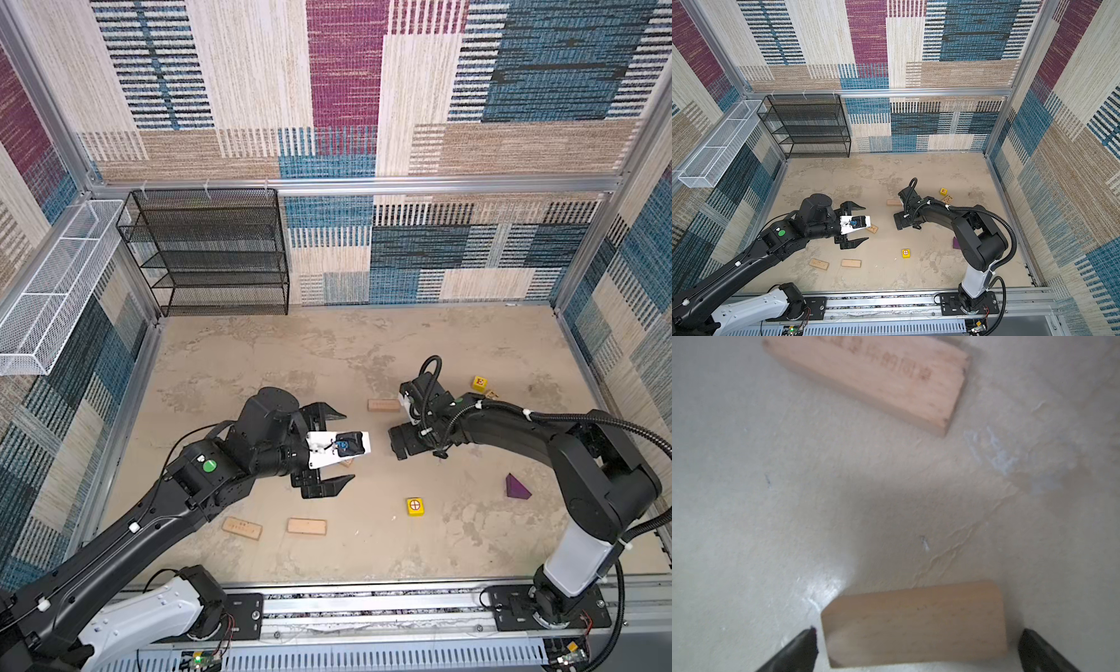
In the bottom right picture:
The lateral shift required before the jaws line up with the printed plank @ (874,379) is 15 mm left.
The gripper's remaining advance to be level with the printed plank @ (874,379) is 29 mm.
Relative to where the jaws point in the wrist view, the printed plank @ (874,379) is 96 mm up.
